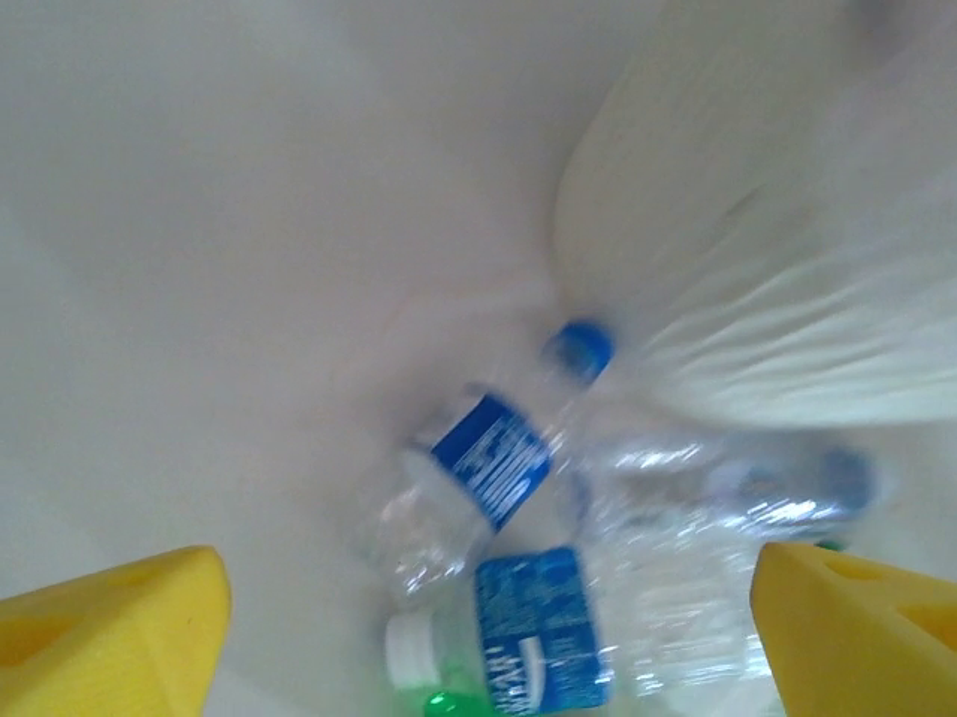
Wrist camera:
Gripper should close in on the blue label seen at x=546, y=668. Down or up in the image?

down

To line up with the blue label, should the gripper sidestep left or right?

right

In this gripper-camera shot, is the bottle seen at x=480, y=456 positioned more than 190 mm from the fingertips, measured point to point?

no

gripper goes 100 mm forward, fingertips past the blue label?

yes

